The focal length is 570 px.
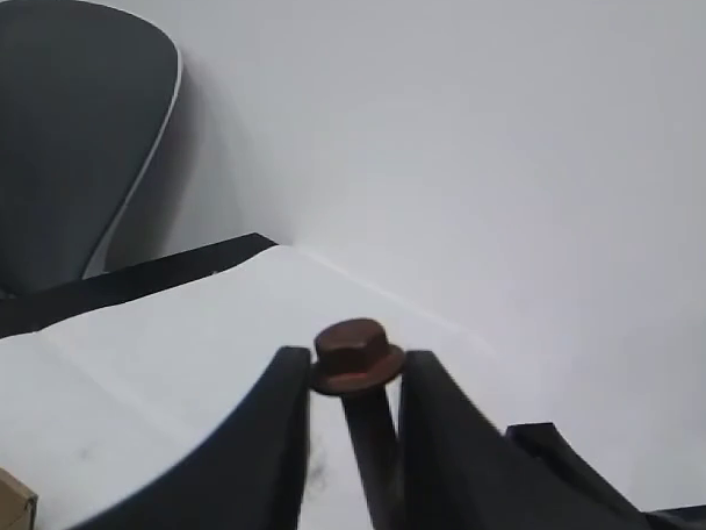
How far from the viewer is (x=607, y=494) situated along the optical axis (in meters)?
0.200

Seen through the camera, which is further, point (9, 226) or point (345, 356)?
point (9, 226)

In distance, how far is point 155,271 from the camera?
688mm

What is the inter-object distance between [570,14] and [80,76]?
712 mm

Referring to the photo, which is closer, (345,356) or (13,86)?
(345,356)

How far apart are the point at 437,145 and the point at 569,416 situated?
0.337 meters

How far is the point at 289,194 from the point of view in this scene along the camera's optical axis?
2.774 feet

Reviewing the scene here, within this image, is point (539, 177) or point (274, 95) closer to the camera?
point (539, 177)

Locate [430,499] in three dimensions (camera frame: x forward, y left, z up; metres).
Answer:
(0.088, -0.012, -0.035)

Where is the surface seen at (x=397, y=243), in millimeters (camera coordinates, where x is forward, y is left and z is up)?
(761, -59, 29)

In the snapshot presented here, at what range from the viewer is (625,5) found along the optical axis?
54.5 cm

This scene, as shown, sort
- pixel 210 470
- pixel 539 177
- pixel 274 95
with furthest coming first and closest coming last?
1. pixel 274 95
2. pixel 539 177
3. pixel 210 470

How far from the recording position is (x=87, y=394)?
48.2 centimetres

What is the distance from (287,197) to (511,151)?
0.347 meters

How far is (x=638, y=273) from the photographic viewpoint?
605 mm

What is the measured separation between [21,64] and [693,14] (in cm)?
95.9

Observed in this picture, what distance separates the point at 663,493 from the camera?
1.794 ft

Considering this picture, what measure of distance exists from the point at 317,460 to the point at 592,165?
0.403 meters

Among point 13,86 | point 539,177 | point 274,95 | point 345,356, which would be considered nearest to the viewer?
point 345,356

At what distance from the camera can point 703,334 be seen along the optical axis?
1.925 feet

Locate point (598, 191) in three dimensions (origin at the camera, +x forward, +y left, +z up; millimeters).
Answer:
(604, -258, 78)

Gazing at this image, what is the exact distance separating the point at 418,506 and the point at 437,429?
20mm

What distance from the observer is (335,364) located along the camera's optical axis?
0.112 m
